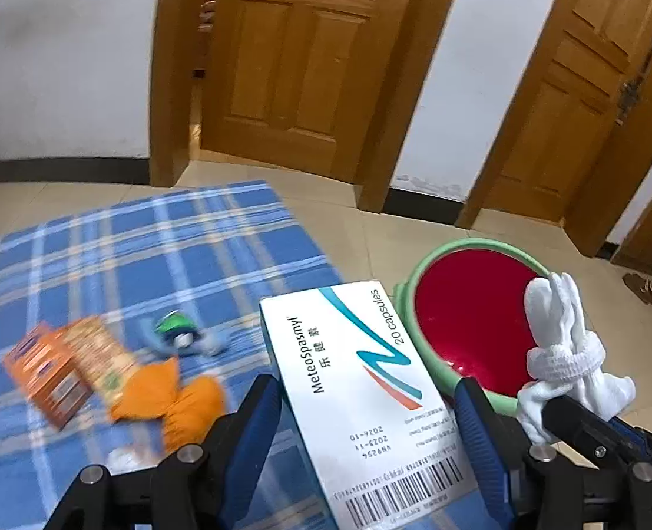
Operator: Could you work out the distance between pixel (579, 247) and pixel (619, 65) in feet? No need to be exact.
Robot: Approx. 4 ft.
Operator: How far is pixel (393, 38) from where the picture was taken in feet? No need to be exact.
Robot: Approx. 4 ft.
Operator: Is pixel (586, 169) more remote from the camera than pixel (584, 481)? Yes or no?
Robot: Yes.
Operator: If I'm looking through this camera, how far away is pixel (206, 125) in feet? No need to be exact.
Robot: Approx. 5 ft.
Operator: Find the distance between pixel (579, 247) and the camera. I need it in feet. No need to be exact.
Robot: Approx. 6 ft.
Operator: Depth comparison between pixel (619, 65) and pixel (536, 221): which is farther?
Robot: Pixel (536, 221).
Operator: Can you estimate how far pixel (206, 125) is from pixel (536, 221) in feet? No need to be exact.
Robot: Approx. 6 ft.
